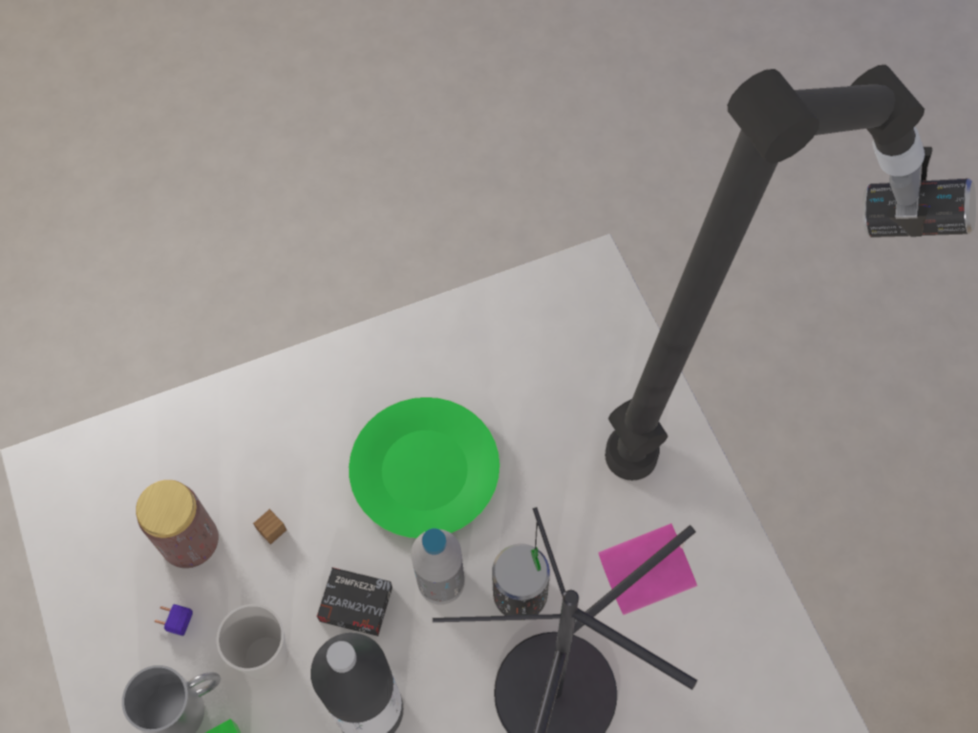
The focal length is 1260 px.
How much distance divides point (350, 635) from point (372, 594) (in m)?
0.238

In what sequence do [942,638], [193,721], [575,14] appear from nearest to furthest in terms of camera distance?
1. [193,721]
2. [942,638]
3. [575,14]

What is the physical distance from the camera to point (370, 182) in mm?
2951

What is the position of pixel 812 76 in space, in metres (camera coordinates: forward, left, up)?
(3.066, -0.788, 0.706)

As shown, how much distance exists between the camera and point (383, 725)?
5.045 ft

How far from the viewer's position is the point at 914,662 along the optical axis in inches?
96.31

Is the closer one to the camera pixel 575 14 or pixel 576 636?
pixel 576 636

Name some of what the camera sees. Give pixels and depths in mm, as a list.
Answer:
- cube (269, 526): 1709 mm
- mug (657, 578): 1413 mm

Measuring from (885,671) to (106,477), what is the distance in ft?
5.022

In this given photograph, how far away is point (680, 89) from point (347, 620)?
1.848 m

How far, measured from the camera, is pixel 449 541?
5.152ft

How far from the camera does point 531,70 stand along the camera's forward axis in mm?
3088

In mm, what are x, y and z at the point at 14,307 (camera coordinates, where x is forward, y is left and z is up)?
(2820, 1062, 132)

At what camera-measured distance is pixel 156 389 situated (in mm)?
2726

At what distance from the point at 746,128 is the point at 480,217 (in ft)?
5.925

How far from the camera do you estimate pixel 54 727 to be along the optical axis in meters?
2.417

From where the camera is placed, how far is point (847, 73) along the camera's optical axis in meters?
3.068

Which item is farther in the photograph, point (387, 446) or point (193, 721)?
point (387, 446)
